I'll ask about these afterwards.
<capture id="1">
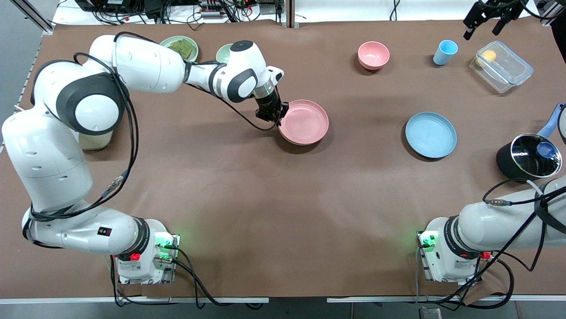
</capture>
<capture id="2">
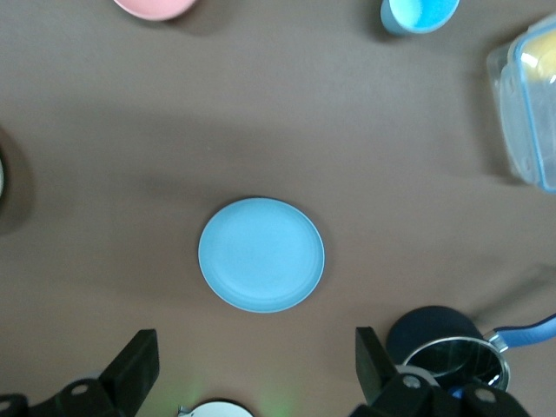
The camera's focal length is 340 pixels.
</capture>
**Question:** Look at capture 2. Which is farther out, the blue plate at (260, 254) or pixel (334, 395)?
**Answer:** pixel (334, 395)

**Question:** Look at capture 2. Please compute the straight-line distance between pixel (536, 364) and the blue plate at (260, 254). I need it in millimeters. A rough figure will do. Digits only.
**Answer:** 537

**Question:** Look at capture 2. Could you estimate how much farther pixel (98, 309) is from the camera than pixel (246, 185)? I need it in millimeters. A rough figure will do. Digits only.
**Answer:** 85

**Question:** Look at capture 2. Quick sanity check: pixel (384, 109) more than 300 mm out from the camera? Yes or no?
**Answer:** yes

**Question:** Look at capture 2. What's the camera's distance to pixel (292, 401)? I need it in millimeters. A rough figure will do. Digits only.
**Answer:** 656

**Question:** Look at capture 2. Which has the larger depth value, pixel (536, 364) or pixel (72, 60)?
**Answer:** pixel (536, 364)

